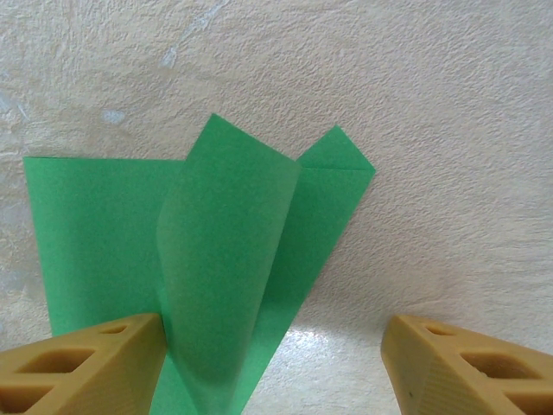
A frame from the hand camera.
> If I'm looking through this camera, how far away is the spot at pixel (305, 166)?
8.0 cm
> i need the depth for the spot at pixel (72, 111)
7.9 cm
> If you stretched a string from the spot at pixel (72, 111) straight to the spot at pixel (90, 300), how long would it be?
5.0 cm
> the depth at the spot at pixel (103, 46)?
7.5 cm
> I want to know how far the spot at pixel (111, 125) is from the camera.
8.0 cm
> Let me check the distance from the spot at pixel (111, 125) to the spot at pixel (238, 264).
4.5 cm
